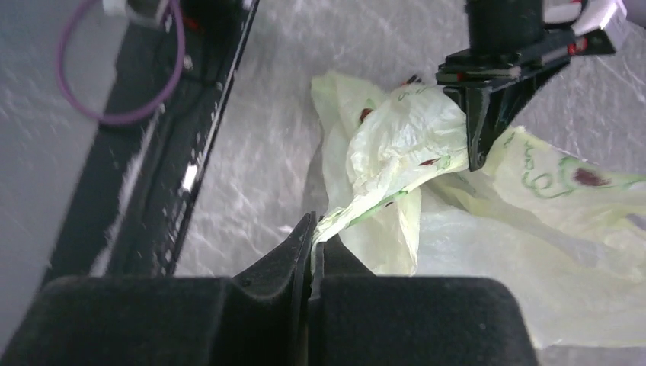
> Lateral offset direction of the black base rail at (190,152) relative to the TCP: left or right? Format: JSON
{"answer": "left"}
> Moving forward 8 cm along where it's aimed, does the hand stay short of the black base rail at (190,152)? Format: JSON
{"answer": true}
